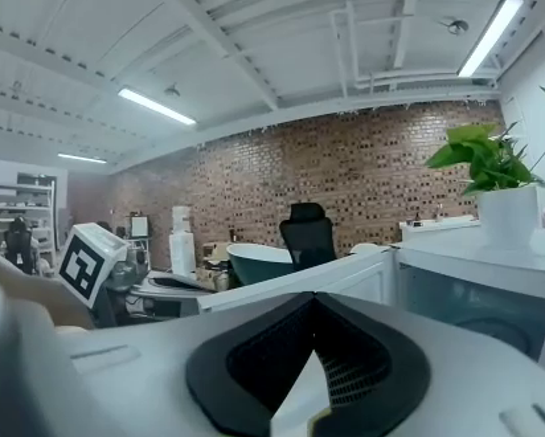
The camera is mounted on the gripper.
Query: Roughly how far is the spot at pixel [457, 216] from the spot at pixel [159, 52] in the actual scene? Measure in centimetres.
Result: 410.3
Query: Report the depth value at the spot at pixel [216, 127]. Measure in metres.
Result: 3.400
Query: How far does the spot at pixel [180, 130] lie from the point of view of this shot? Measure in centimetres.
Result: 379.8
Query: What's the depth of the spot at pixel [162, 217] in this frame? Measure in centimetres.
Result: 404.8
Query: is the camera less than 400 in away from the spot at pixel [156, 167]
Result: Yes
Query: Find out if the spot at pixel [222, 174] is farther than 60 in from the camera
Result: Yes
